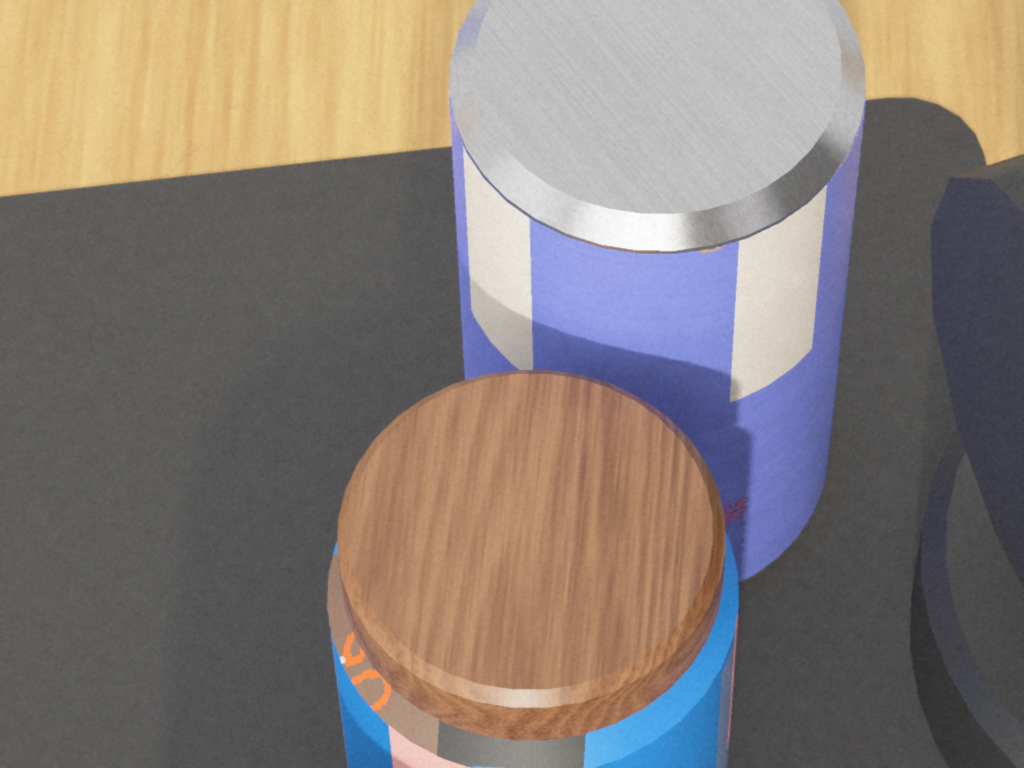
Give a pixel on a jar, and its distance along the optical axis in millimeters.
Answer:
[533, 585], 568 millimeters

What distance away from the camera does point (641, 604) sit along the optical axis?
56.6 centimetres

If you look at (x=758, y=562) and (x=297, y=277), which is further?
(x=297, y=277)

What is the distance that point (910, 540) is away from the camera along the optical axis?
0.679 meters

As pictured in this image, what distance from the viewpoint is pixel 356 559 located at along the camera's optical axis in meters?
0.571

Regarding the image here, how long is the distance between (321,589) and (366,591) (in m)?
0.109

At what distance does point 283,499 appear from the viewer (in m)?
0.687

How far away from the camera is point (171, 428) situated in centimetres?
69.5

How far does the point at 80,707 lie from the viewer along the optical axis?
0.665 meters

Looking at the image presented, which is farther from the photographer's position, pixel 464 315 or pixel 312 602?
pixel 312 602

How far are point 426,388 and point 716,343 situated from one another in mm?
113

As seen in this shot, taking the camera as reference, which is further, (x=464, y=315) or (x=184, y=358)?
(x=184, y=358)

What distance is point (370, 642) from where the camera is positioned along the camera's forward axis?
1.867 ft

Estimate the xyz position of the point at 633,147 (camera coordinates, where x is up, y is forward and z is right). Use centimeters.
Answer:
(3.7, 57.8, 1.9)

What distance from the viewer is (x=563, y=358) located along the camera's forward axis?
605 millimetres

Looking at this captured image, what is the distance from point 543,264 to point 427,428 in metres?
0.032

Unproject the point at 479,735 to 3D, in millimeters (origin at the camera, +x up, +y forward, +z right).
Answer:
(-54, 573, -5)
